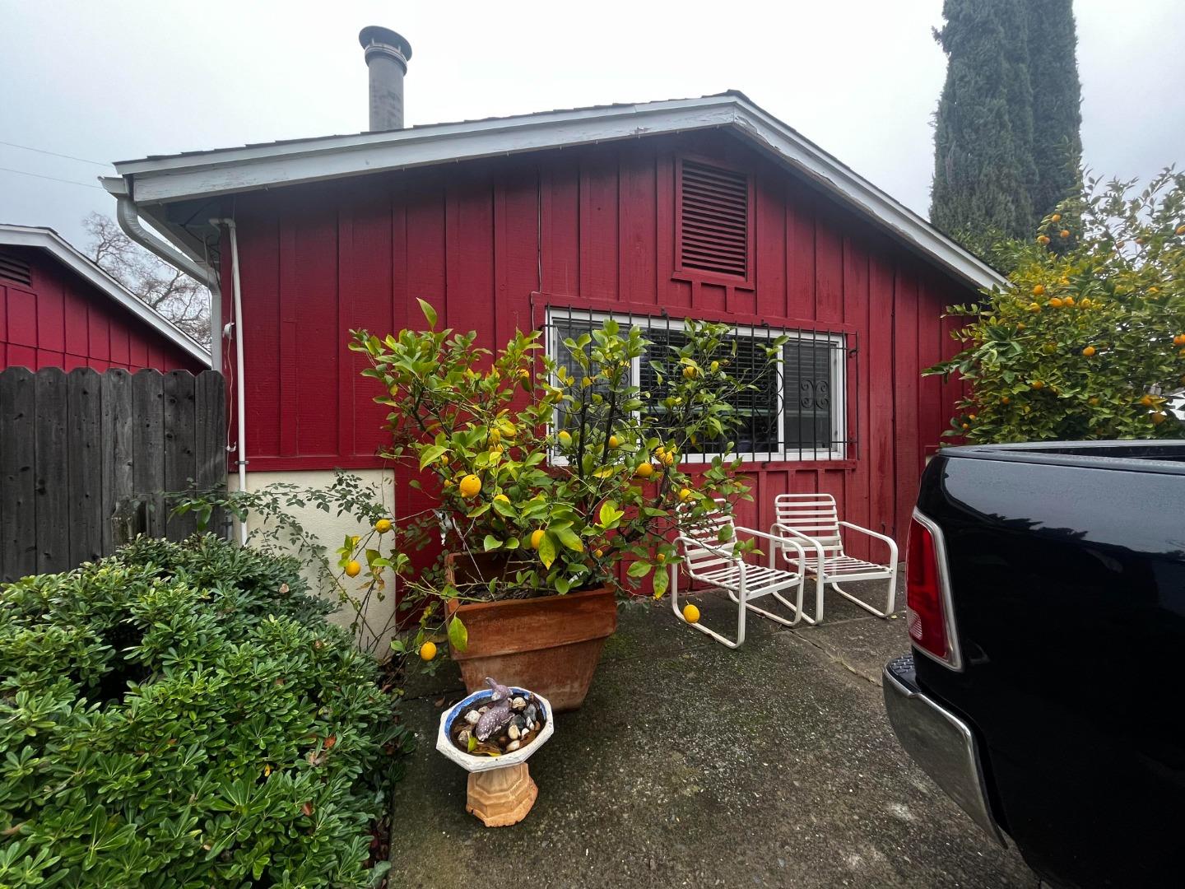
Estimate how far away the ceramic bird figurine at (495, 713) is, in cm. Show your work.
Endpoints: (493, 678), (479, 741)
Actual size ≈ 20.3 cm
Size in the image = sqrt((493 - 479)^2 + (741 - 678)^2) = 65 px
Focal length ≈ 460 px
Distance from the camera = focal length * actual size / size in the image = 460 * 20.3 / 65 = 143.7 cm
